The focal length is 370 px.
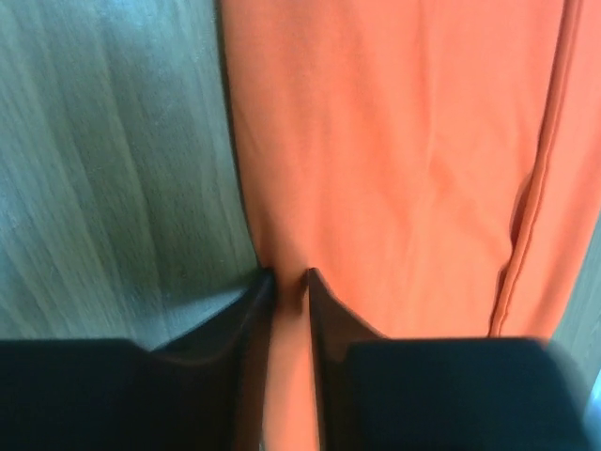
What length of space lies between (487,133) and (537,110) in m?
0.040

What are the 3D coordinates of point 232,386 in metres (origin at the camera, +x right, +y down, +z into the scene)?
(-0.012, 0.027, 0.063)

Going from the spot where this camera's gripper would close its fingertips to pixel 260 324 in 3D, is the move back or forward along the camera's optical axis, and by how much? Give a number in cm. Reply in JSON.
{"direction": "back", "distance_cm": 5.4}

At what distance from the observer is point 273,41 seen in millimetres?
113

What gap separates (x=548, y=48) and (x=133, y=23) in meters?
0.187

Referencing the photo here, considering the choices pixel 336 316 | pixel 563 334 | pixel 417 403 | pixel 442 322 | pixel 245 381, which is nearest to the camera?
pixel 417 403

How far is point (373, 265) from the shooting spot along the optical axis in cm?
17.3

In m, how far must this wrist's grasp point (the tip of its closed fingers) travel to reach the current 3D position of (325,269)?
0.018

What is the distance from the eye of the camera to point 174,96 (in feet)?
0.353

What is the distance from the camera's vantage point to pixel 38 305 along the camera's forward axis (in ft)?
0.363

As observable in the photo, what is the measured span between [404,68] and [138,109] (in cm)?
9.7

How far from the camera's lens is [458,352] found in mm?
33

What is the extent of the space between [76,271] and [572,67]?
247mm

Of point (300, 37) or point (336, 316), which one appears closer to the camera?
point (336, 316)

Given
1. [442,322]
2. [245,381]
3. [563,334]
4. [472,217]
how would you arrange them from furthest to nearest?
[563,334] → [442,322] → [472,217] → [245,381]

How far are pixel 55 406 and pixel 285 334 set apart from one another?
13.4cm

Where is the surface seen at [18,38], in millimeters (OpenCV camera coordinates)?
(-67, -45, 87)

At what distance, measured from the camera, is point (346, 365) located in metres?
0.034

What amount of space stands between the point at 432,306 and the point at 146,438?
198mm

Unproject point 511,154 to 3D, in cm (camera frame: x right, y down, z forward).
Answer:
(11.0, -3.9, 19.5)

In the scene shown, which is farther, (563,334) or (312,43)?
(563,334)

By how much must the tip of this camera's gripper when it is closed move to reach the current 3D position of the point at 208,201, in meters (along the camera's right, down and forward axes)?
(-0.026, -0.028, -0.024)

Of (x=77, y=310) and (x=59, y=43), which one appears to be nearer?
(x=59, y=43)

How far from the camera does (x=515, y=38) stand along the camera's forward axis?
0.165m

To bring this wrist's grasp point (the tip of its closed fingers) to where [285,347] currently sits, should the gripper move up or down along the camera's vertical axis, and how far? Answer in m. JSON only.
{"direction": "down", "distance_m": 0.033}

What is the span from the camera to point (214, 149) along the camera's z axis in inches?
4.70

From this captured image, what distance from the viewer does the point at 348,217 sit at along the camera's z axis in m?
0.156
